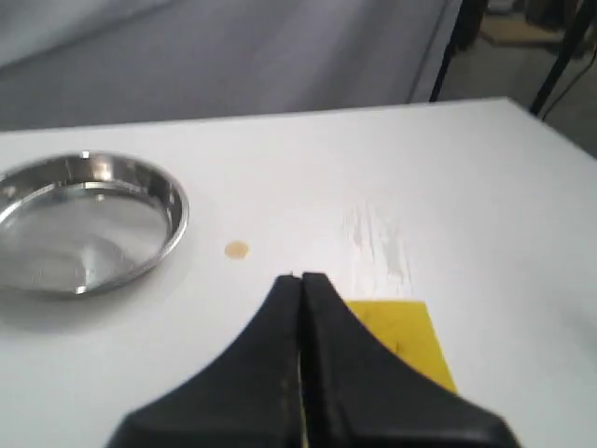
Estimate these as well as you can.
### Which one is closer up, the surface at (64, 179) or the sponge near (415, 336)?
The sponge near (415, 336).

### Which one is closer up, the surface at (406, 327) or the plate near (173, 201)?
The surface at (406, 327).

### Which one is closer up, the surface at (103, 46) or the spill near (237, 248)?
The spill near (237, 248).

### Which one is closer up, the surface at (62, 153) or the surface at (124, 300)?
The surface at (124, 300).

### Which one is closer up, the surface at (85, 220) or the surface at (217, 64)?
The surface at (85, 220).

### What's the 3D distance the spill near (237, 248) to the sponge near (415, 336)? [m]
0.232 meters.

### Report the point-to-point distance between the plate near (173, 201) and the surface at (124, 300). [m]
0.135 meters.

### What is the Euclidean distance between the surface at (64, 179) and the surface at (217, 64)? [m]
0.702 meters.

